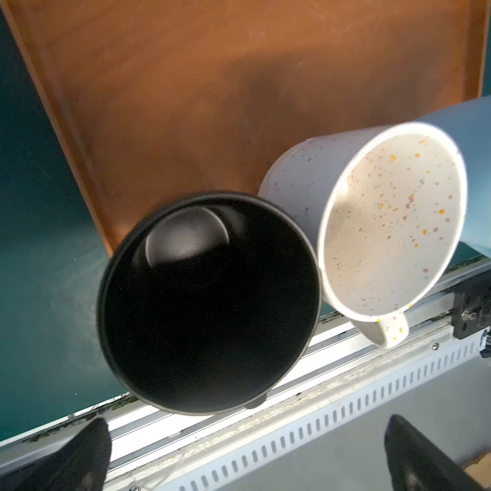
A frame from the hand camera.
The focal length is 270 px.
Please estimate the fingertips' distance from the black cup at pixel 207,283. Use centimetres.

12 centimetres

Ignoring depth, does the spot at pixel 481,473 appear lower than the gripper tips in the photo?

yes

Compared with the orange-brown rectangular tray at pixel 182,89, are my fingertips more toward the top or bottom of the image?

bottom

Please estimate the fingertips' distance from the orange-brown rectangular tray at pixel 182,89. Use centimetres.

17 centimetres

